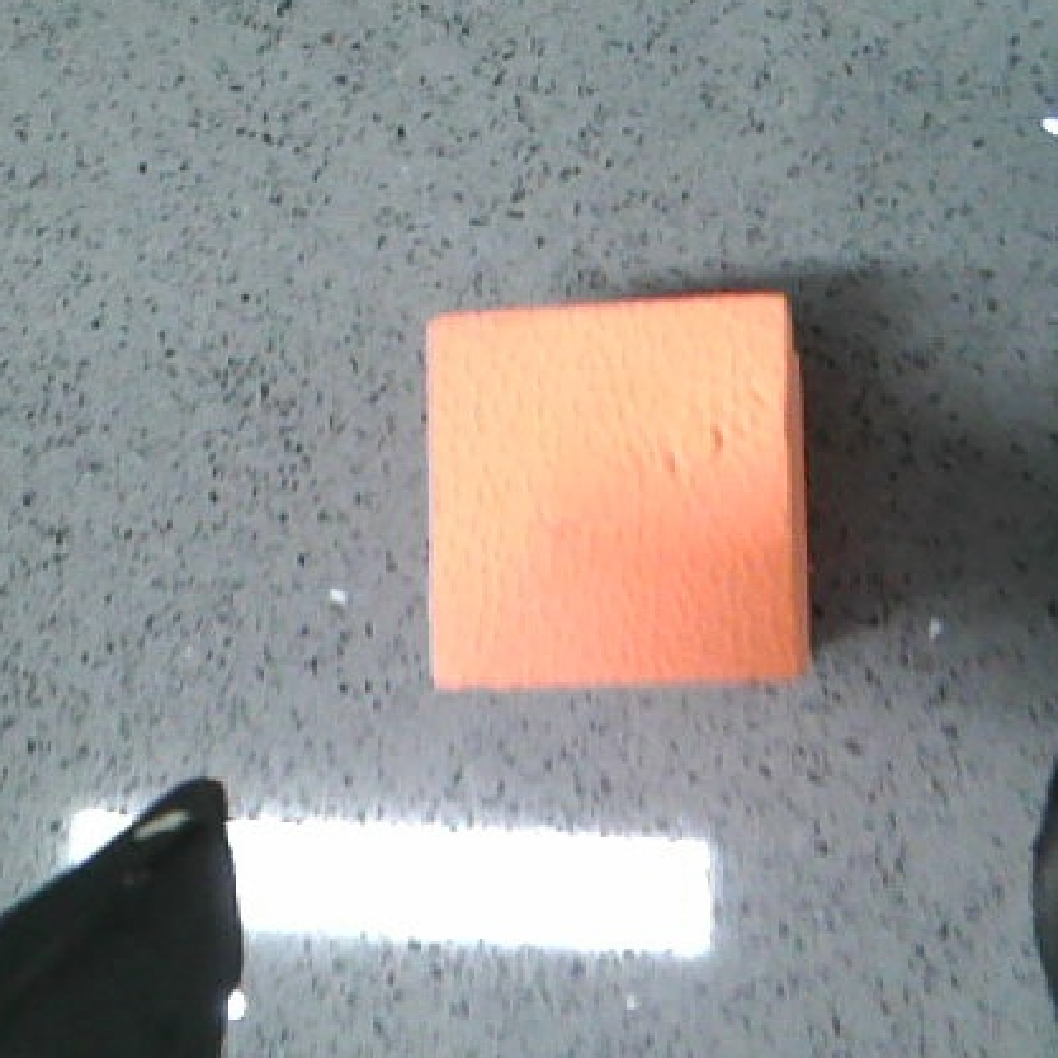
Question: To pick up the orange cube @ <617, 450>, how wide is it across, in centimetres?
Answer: Close to 6.1 cm.

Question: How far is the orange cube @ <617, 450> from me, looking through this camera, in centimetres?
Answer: The depth is 20.0 cm.

